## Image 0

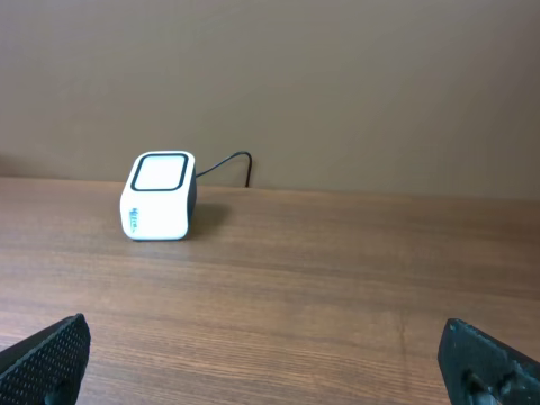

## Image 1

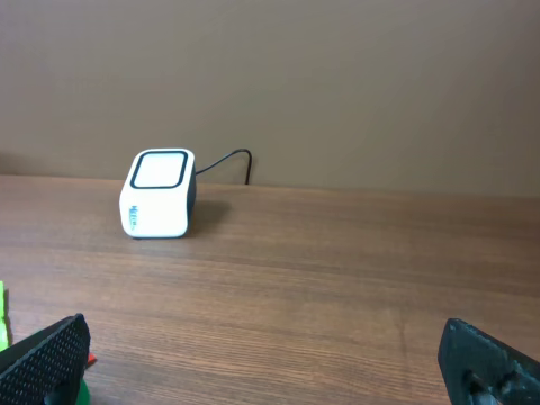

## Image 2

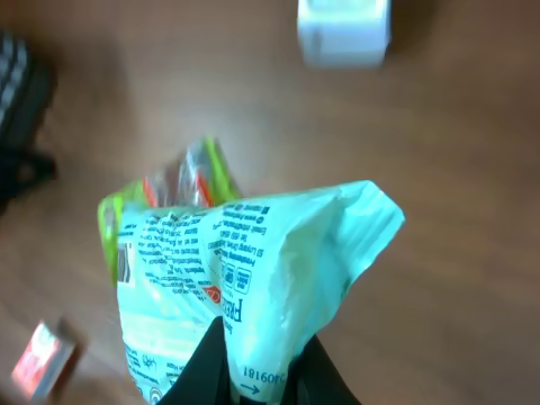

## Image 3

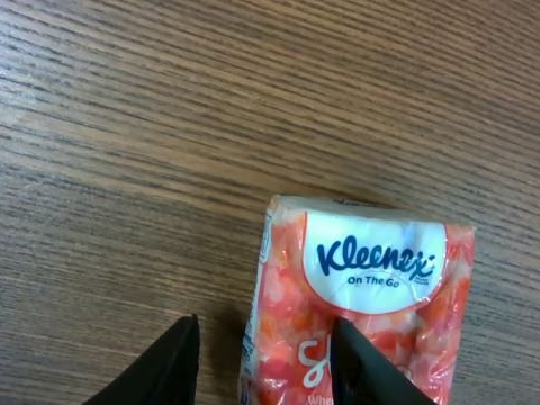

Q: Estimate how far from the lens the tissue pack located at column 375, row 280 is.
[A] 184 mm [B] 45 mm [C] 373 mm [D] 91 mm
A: [D] 91 mm
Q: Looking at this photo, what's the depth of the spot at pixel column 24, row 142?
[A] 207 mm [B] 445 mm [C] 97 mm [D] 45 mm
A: [C] 97 mm
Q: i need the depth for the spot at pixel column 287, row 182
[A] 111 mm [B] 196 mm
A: [A] 111 mm
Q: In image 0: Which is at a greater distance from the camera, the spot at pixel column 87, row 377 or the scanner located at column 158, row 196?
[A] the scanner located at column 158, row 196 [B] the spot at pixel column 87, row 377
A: [A] the scanner located at column 158, row 196
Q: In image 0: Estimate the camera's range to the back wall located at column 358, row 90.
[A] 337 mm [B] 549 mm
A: [B] 549 mm
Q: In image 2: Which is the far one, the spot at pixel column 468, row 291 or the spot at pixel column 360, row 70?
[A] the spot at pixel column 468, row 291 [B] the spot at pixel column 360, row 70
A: [B] the spot at pixel column 360, row 70
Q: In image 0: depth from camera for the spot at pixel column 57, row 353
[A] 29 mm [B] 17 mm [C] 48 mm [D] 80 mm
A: [D] 80 mm
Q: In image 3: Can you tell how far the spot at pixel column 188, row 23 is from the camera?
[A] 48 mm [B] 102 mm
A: [B] 102 mm
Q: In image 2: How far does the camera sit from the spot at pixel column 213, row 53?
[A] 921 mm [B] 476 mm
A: [B] 476 mm
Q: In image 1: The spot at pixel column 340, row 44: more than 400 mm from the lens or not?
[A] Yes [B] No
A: [A] Yes
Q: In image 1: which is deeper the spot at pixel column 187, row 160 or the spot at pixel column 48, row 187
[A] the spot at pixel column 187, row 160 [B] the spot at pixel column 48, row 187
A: [B] the spot at pixel column 48, row 187
